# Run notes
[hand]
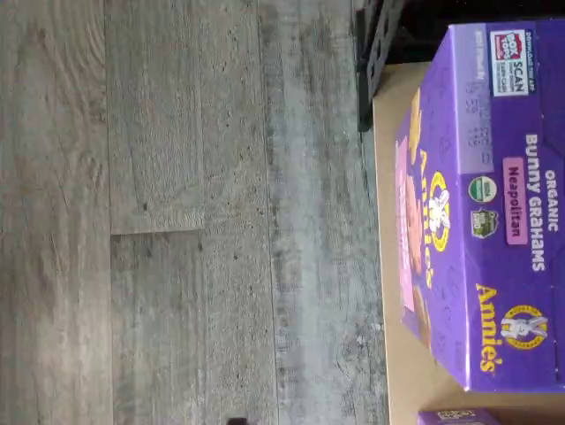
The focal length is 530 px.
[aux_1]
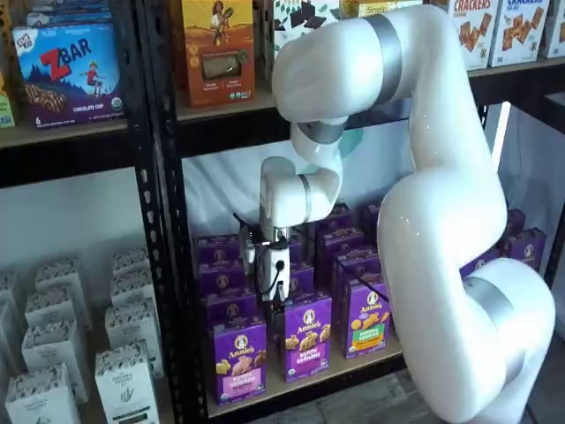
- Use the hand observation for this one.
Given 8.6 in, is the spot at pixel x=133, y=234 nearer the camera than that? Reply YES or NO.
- NO.
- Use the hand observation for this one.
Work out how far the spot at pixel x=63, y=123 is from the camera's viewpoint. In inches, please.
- About 19.4 in.
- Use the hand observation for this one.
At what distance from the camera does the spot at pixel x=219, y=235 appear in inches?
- About 18.8 in.
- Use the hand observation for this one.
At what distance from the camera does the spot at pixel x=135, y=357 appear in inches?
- About 18.5 in.
